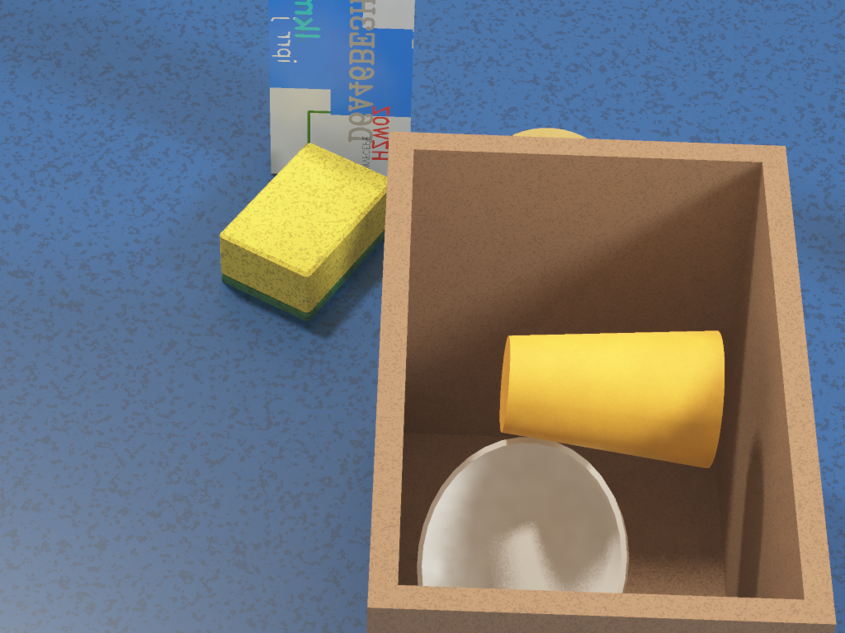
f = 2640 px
The estimated depth of the surface at column 72, row 416 from the camera is 1.48m.
Measured in 3D, the distance from the bowl at pixel column 525, row 523 to the sponge at pixel column 305, row 232 is 0.29m.
From the viewpoint of this photo, the surface at column 644, row 500 is 1.45m away.
From the viewpoint of this photo, the surface at column 507, row 617 is 1.13m away.
The distance between the lens and the sponge at pixel column 305, row 232 is 1.53m.
The bowl at pixel column 525, row 523 has a depth from the camera of 1.32m.
